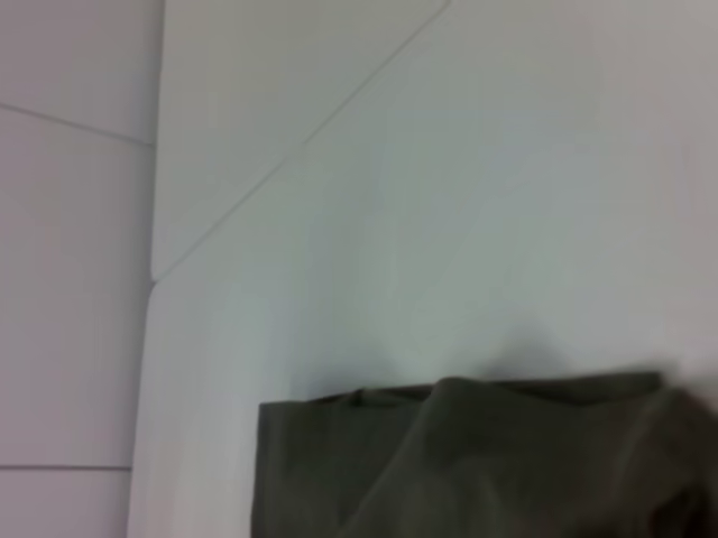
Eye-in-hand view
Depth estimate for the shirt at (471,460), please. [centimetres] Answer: Depth: 27.2 cm.
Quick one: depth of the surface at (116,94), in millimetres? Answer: The depth is 865 mm.
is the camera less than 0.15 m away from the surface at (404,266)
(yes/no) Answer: no
